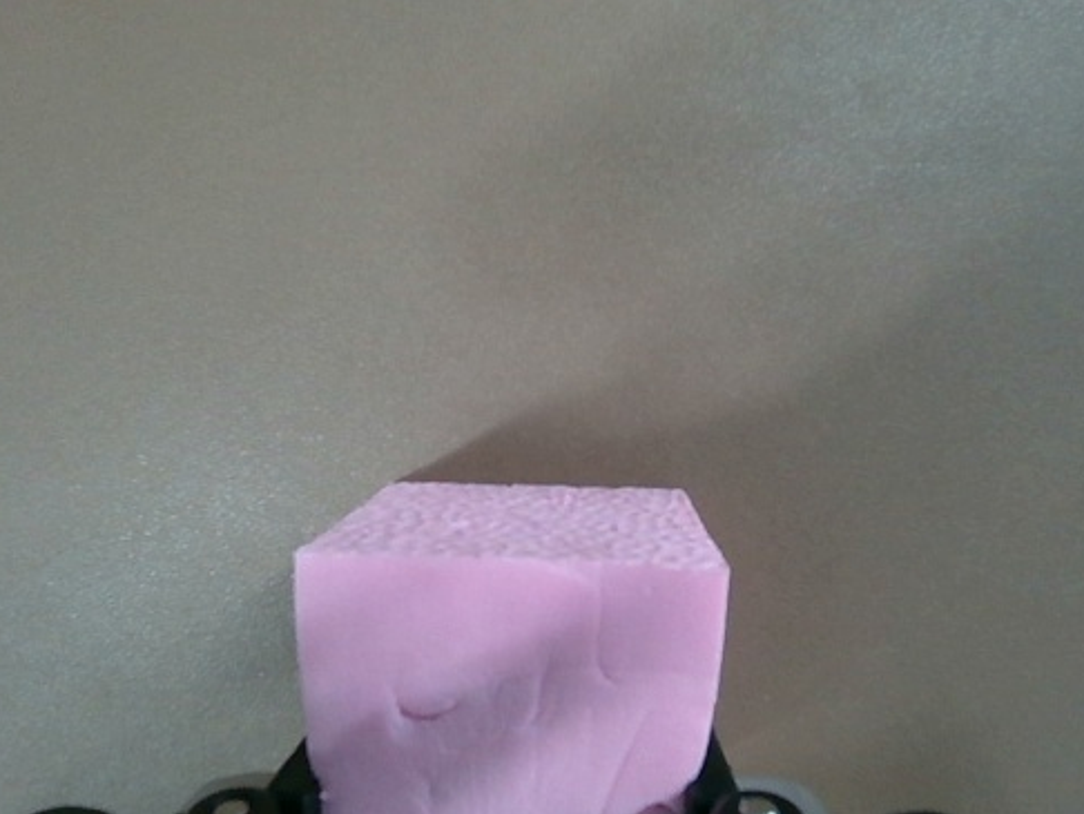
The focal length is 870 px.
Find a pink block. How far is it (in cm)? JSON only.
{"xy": [511, 643], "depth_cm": 11.9}
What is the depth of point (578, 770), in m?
0.12
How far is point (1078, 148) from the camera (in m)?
0.17
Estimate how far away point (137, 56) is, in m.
0.17
